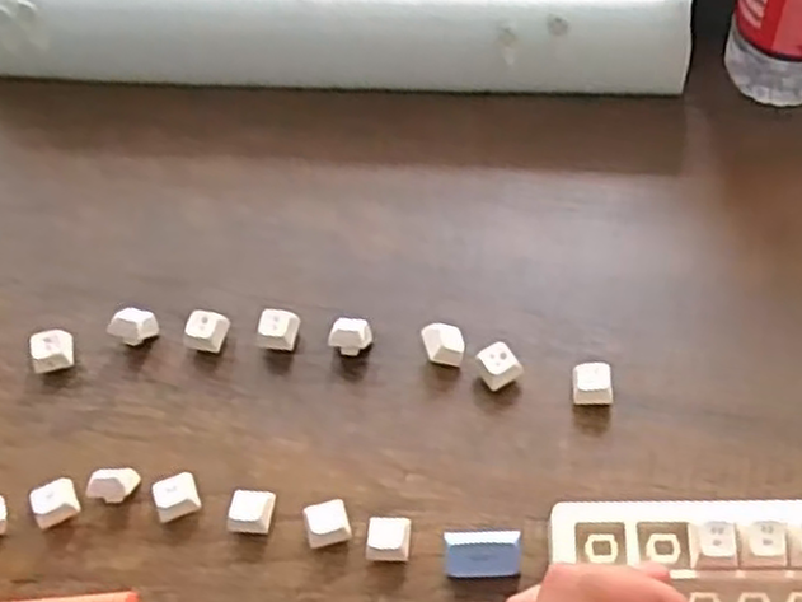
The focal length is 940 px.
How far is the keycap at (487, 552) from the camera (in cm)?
39.3
